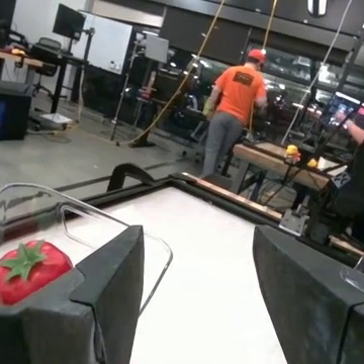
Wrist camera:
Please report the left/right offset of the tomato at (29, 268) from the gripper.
My estimate is 12.9 cm left.
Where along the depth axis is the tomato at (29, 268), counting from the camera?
The tomato at (29, 268) sits about 27.6 cm away.
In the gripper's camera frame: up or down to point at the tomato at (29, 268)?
Head down to aim at the tomato at (29, 268).
